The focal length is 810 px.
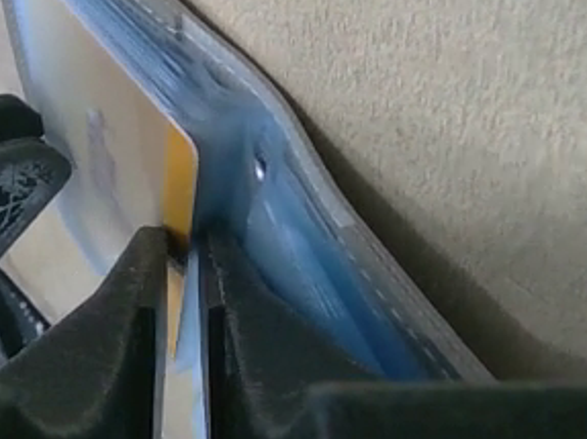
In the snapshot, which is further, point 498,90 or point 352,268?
point 352,268

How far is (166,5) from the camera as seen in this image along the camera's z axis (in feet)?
0.403

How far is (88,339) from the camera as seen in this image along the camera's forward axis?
3.53 inches

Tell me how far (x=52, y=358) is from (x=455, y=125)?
5.2 cm

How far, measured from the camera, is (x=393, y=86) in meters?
0.098

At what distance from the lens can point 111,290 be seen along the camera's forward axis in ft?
0.352

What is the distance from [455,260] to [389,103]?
2.2cm

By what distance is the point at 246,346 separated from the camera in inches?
3.56

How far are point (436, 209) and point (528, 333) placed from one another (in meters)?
0.018

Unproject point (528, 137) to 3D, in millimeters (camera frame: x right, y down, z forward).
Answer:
(24, -9, 87)

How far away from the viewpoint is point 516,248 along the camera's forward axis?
0.316 ft

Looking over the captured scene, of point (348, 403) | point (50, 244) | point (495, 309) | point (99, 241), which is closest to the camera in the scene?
point (348, 403)

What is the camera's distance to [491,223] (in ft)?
0.320

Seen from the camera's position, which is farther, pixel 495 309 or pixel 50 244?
pixel 50 244

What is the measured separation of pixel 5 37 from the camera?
0.669 ft

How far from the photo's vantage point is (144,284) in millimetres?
111

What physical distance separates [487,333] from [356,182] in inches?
1.02

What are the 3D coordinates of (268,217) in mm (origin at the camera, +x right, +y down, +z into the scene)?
(-4, 0, 127)

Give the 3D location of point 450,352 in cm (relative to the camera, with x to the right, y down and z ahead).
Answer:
(1.9, 1.6, 10.3)

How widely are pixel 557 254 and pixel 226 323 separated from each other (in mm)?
38

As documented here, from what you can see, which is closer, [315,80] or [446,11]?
[446,11]

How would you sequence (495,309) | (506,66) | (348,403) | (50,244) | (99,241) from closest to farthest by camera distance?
1. (348,403)
2. (506,66)
3. (495,309)
4. (99,241)
5. (50,244)
